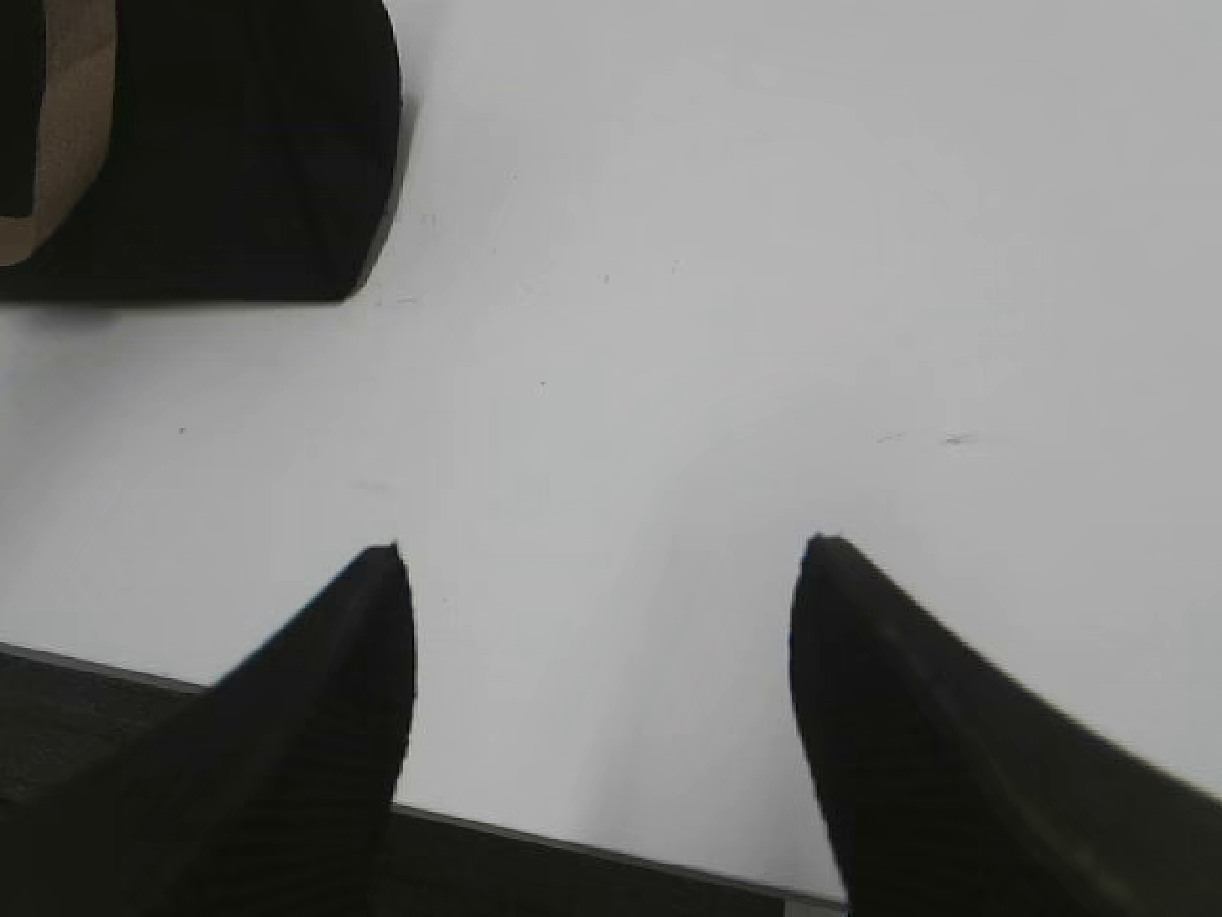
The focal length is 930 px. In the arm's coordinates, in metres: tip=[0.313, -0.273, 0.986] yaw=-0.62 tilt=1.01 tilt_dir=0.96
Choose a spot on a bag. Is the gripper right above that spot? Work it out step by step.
Bag: at (230, 153)
Spot straight below the gripper: (614, 883)
Error right in the picture ≈ -0.145 m
Error up in the picture ≈ 0.254 m
Picture right, in the arm's axes = (cos(yaw), sin(yaw)) = (cos(-0.62), sin(-0.62)) = (0.814, -0.581)
Picture up, in the arm's axes = (-sin(yaw), cos(yaw)) = (0.581, 0.814)
Move = error right × picture right + error up × picture up = -0.145 × (0.814, -0.581) + 0.254 × (0.581, 0.814) = (0.030, 0.291) m
New position = tip + move = (0.313, -0.273) + (0.030, 0.291) = (0.343, 0.018) m
Distance to move = √(0.030² + 0.291²) = 0.293 m
Lined up (within 0.02 m)? 0.293 ≥ 0.02, so no
